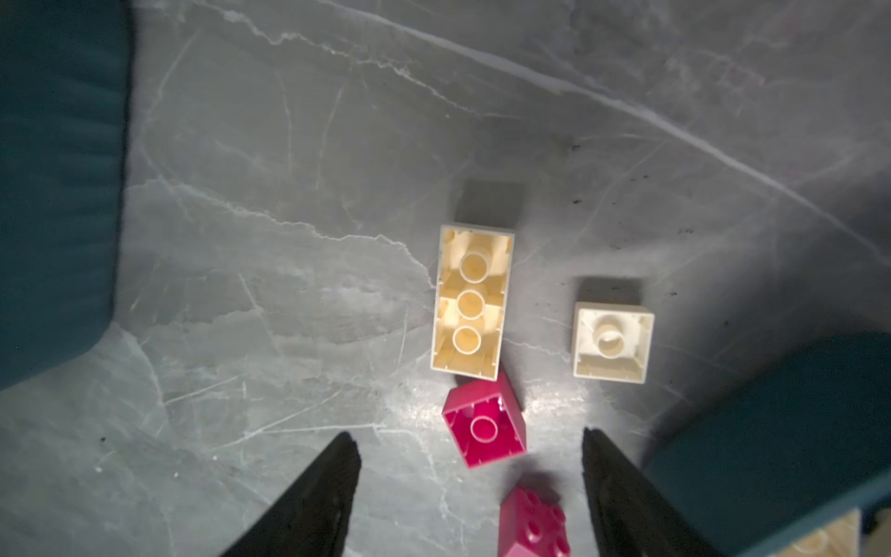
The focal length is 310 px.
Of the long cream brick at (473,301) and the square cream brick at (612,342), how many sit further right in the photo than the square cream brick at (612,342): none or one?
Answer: none
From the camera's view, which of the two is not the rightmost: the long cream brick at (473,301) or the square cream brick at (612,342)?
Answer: the long cream brick
